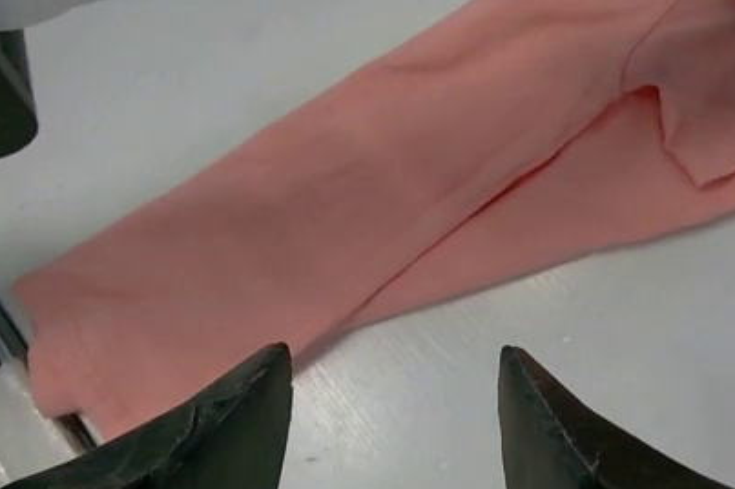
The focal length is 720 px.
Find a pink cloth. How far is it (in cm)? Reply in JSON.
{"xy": [579, 115], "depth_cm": 45.9}
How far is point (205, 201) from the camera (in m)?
0.505
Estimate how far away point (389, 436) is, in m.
0.449
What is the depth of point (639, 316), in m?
0.430
